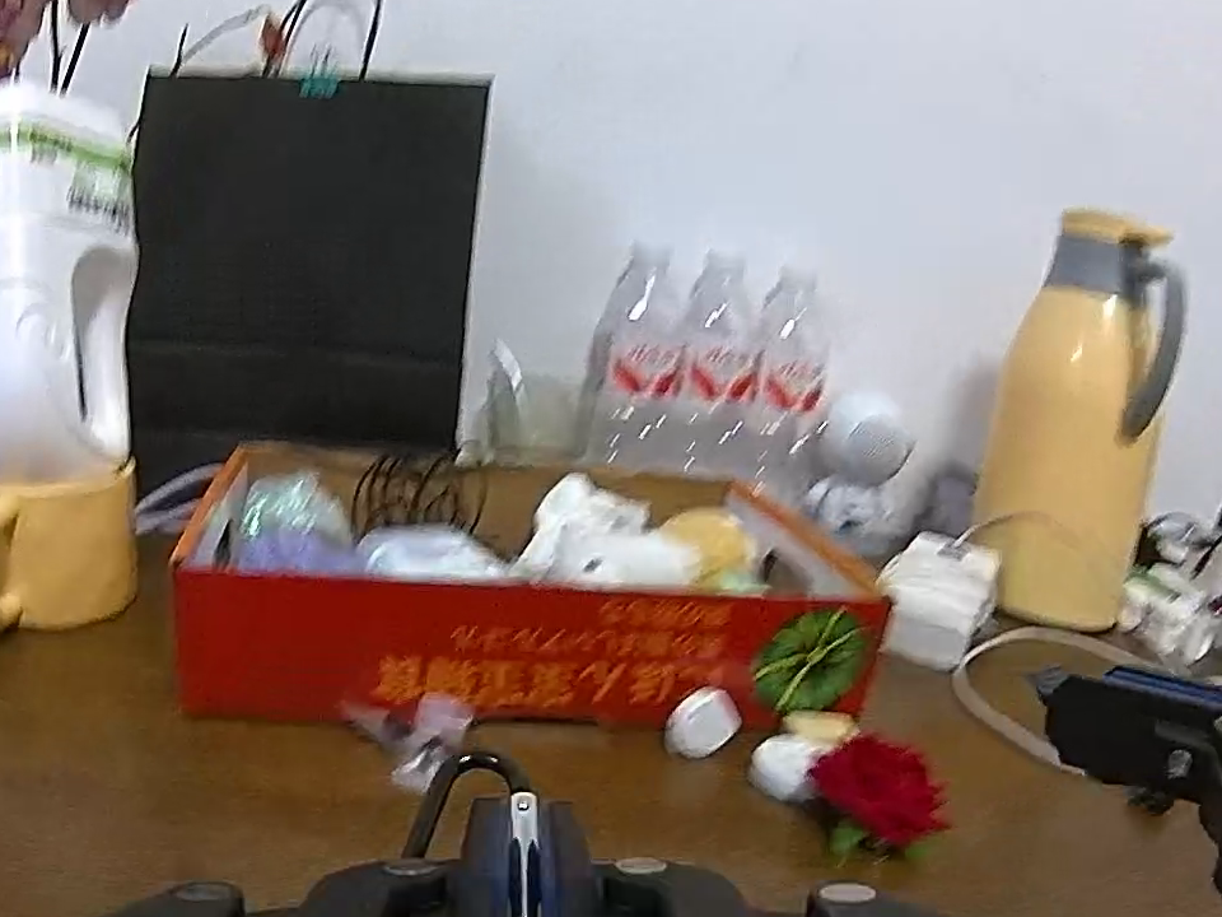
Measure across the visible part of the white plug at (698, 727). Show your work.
Physical size ~ 3.5 cm
Edges: (673, 753), (730, 696)
Size in pixels = sqrt((730 - 673)**2 + (753 - 696)**2) = 81 px
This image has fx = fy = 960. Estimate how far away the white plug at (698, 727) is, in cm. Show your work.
Depth = focal length * physical size / size in pixels = 960 * 3.5 / 81 = 41.5 cm
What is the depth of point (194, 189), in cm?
59.2
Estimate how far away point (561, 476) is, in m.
0.62
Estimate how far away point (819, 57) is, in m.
0.69
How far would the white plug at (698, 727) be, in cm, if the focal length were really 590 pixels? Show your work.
Depth = focal length * physical size / size in pixels = 590 * 3.5 / 81 = 25.5 cm
